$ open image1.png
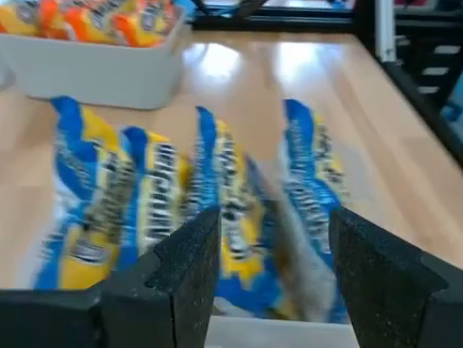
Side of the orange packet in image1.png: left.
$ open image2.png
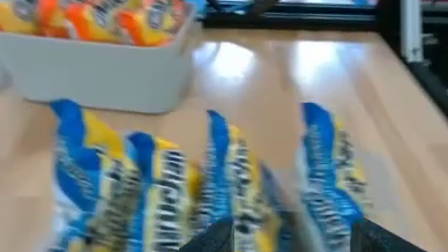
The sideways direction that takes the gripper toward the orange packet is left.
